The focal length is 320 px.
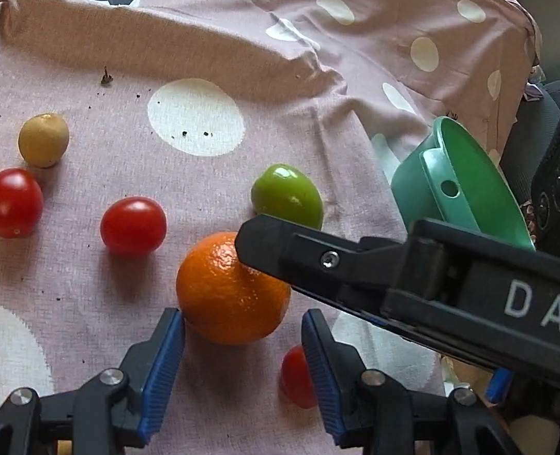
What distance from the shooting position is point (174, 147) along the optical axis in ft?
0.571

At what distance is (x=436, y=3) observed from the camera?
0.472 metres

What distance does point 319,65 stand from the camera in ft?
0.816

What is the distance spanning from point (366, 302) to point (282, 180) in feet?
0.334

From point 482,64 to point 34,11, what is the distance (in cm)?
71.3

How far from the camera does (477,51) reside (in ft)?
1.587

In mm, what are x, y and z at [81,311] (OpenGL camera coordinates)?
(-81, -35, -110)

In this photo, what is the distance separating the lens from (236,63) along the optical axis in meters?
0.217

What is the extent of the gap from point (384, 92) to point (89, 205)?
40.2cm

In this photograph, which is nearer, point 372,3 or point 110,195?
point 110,195

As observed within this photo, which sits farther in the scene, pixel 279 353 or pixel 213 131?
pixel 213 131

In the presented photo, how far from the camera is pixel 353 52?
409mm

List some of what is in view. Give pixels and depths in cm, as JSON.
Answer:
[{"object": "pink dotted cloth", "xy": [92, 70], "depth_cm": 16.3}, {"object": "tan fruit", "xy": [44, 140], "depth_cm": 11.1}, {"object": "orange", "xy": [232, 290], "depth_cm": 11.1}, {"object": "green fruit", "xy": [287, 195], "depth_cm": 16.5}]

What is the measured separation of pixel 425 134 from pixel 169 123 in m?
0.364

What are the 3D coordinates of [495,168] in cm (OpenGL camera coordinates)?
(24.6, 6.8, -29.7)

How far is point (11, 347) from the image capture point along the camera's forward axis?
85 mm

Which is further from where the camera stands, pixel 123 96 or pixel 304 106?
pixel 304 106

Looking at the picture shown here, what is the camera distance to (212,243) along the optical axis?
12.1 cm
